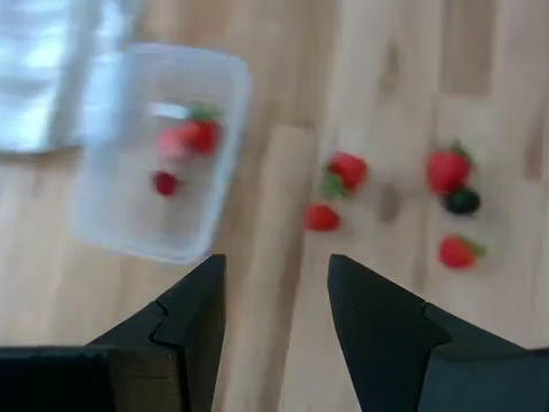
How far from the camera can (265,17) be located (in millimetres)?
361

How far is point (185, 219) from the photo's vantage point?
0.33 meters

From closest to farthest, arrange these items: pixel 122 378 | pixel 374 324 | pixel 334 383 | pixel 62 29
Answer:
pixel 122 378, pixel 374 324, pixel 334 383, pixel 62 29

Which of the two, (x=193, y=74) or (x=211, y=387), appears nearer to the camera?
(x=211, y=387)

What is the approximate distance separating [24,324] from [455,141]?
1.391ft

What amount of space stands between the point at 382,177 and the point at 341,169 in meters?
0.04

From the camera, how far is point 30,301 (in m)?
0.34

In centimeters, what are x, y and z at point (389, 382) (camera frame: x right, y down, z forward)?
(2.2, 3.4, 7.2)

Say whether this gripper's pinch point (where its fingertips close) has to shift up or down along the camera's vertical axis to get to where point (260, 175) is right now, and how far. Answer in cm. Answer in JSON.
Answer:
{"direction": "up", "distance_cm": 4.7}

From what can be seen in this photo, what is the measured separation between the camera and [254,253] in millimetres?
323

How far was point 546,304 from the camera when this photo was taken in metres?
0.29

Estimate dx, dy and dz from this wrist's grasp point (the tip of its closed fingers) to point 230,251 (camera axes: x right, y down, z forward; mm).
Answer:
(-42, 20, 216)

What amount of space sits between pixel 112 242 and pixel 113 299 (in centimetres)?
5.2

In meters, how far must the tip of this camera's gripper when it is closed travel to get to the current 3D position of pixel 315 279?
0.21

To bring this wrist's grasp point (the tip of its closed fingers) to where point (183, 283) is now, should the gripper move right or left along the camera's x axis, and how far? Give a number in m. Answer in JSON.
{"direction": "left", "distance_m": 0.024}

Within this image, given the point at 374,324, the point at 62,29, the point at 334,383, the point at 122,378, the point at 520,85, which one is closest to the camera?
the point at 122,378

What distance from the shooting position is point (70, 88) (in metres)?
0.35

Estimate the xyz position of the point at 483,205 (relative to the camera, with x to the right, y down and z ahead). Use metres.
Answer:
(0.169, 0.000, 0.310)

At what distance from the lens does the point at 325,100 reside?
34.0 centimetres

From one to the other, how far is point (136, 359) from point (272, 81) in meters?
0.34

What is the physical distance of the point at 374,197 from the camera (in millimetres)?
320

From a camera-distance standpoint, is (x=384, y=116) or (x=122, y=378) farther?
(x=384, y=116)

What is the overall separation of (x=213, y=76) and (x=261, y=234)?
147 millimetres

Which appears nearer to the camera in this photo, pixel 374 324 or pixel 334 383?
pixel 374 324

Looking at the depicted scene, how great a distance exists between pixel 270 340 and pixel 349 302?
0.781ft

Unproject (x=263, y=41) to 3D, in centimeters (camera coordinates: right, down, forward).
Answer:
(-1.1, -15.8, 35.7)

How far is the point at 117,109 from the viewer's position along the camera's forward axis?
348mm
